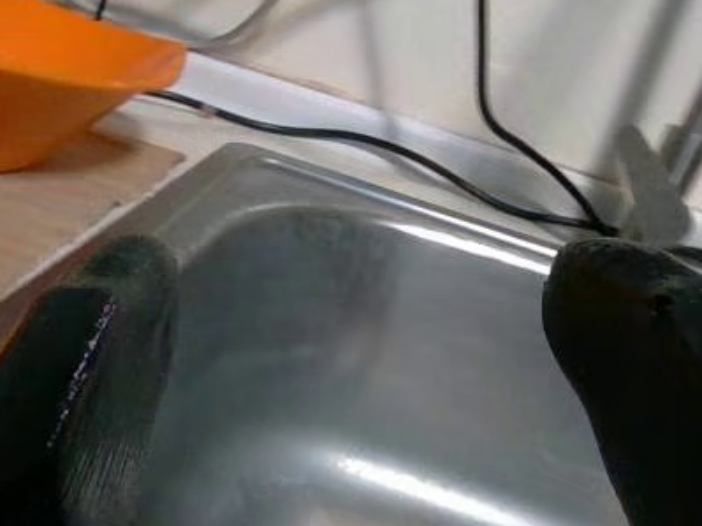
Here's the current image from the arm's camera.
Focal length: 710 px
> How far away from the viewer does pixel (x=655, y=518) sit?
8.2cm.
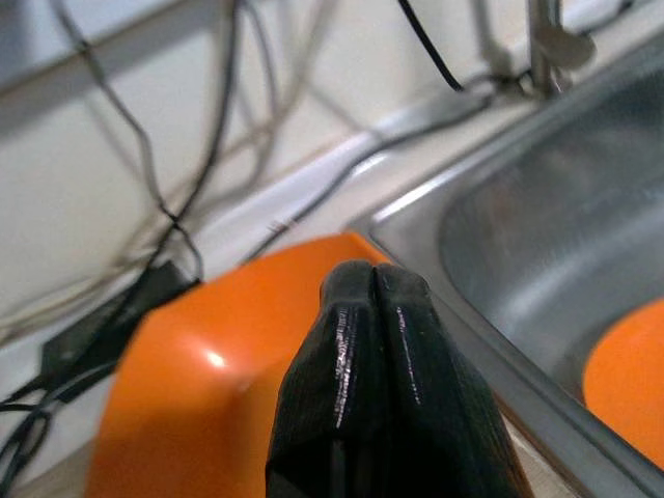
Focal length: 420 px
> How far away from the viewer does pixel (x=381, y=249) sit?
34.3cm.
